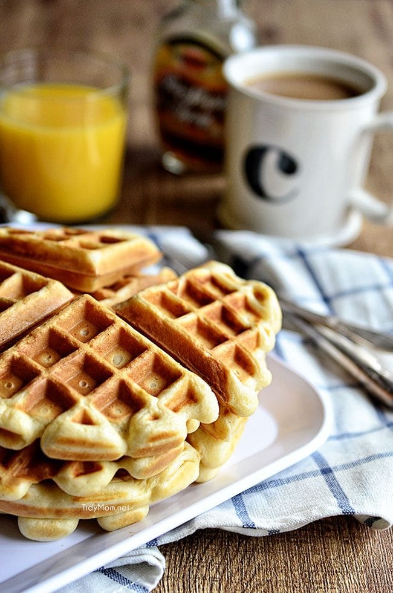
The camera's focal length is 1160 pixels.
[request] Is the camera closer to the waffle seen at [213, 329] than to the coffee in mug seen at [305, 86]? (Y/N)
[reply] Y.
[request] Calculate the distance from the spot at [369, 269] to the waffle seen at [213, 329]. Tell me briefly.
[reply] Roughly 16.8 centimetres.
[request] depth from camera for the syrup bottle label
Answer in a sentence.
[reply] The syrup bottle label sits about 72.9 centimetres away.
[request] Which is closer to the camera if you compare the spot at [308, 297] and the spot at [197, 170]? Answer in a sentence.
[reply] It looks like the spot at [308, 297] is nearer.
